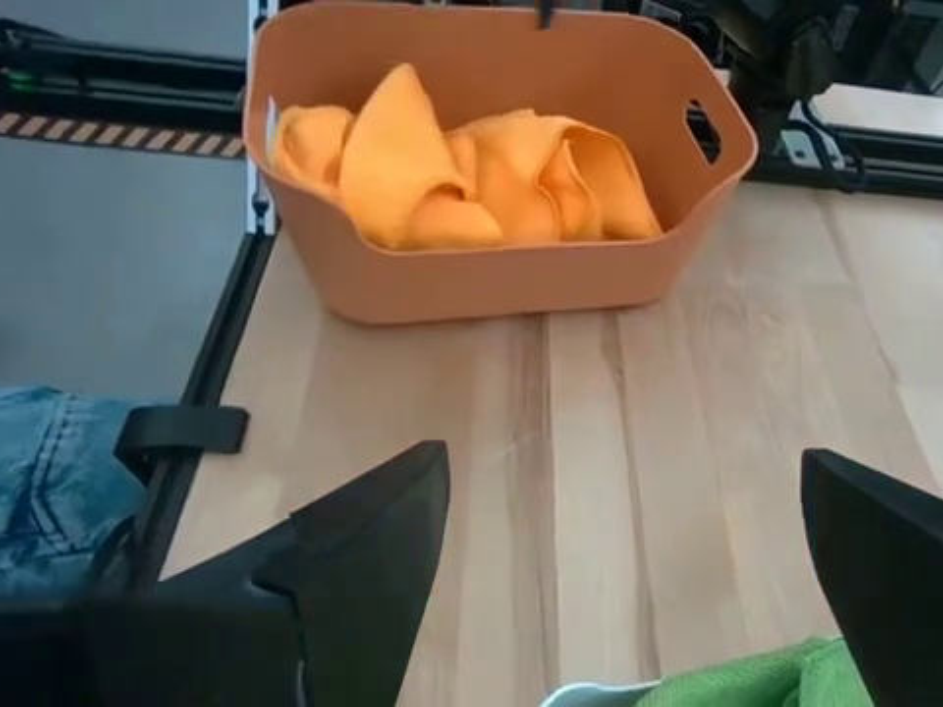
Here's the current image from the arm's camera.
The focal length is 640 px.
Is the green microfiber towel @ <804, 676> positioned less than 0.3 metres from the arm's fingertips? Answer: yes
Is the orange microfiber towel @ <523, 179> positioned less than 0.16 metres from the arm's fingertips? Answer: no
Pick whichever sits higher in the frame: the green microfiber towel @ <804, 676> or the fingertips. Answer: the fingertips
